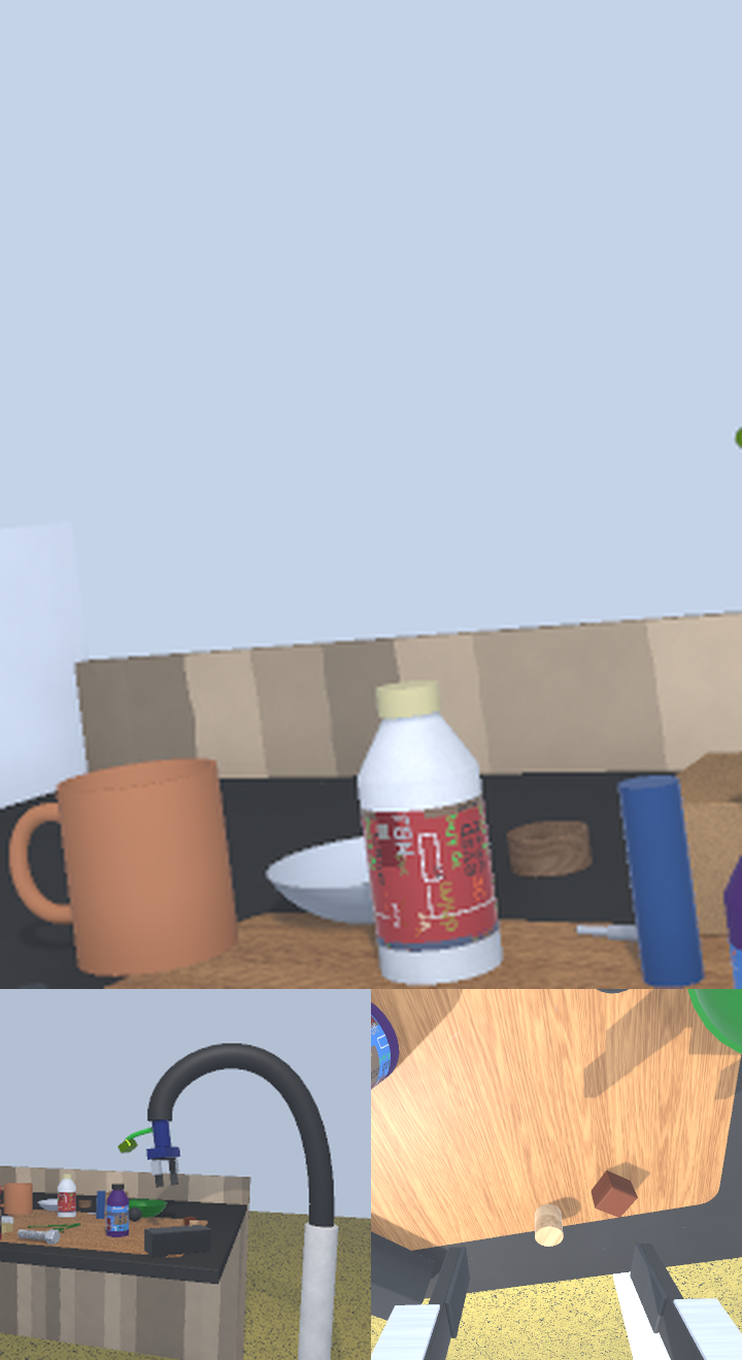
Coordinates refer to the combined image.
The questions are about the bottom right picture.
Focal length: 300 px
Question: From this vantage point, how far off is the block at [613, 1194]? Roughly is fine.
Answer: The camera is 25 cm from the block at [613, 1194].

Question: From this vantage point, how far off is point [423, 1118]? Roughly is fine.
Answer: The camera is 23 cm from point [423, 1118].

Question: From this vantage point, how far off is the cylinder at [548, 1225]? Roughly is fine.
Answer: The camera is 26 cm from the cylinder at [548, 1225].

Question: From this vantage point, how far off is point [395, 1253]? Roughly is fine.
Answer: The camera is 30 cm from point [395, 1253].

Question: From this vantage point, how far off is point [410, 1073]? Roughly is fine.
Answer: The camera is 21 cm from point [410, 1073].

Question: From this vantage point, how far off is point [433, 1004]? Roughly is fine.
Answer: The camera is 18 cm from point [433, 1004].

